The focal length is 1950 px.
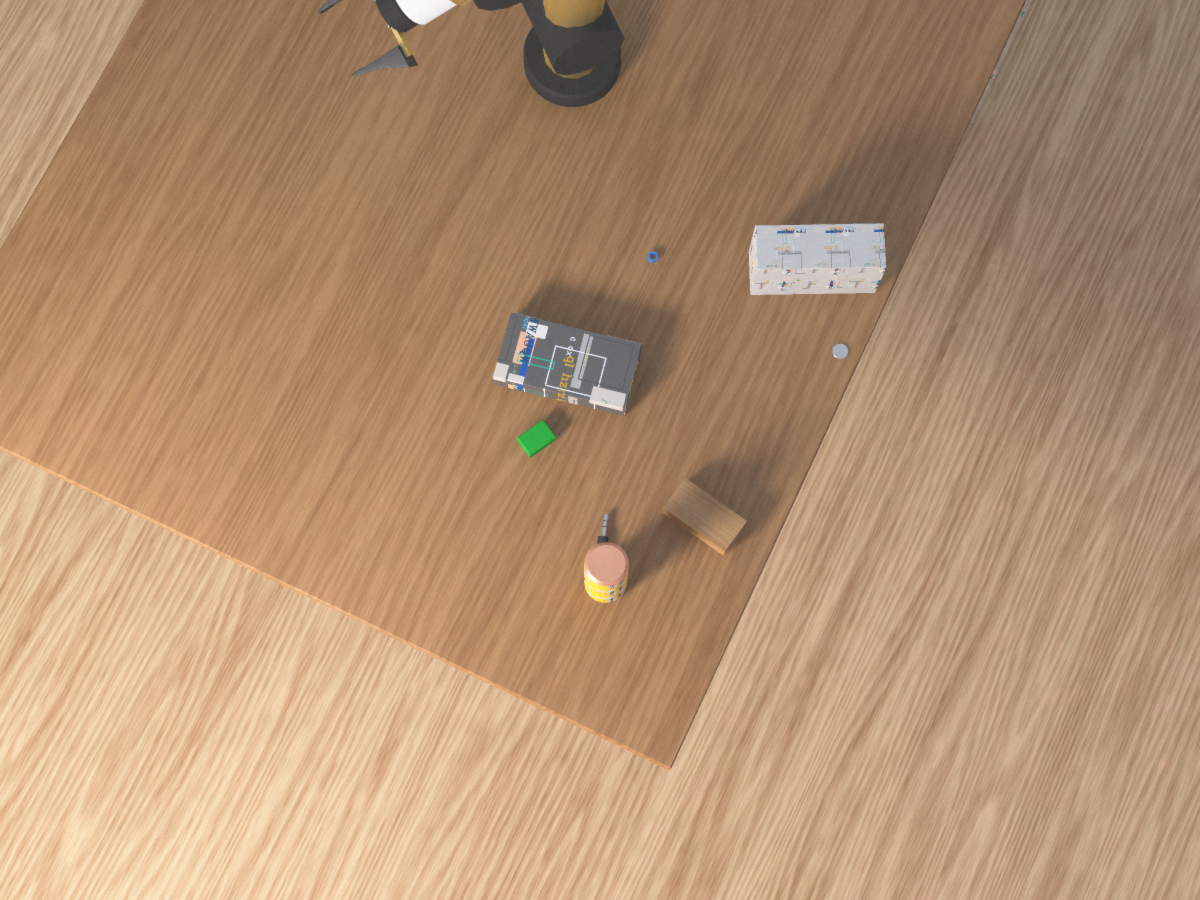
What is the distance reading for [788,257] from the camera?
244.0 centimetres

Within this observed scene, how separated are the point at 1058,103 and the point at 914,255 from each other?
1.273 ft

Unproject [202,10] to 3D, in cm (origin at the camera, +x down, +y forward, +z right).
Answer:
(-59.1, 262.5, -53.5)

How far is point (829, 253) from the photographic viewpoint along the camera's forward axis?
2.44 m

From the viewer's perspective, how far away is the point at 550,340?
97.68 inches

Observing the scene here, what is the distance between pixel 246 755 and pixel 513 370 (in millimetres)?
1031

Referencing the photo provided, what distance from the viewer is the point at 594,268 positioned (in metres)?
2.54

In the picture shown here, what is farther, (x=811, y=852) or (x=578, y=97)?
(x=811, y=852)

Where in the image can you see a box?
[816, 258]

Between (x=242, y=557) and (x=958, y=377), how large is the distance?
1400 millimetres

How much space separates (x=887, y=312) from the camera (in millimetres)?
3354

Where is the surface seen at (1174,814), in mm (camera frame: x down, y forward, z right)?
(590, 3158, 930)

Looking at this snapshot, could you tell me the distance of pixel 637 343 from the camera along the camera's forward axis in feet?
8.14

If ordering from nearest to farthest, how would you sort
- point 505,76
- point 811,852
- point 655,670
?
1. point 655,670
2. point 505,76
3. point 811,852

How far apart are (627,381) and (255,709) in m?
1.07

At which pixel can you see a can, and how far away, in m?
(606, 572), 2.314 m

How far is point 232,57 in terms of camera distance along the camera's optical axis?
2610 mm

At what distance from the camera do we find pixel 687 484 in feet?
8.03

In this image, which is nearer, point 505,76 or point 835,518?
point 505,76
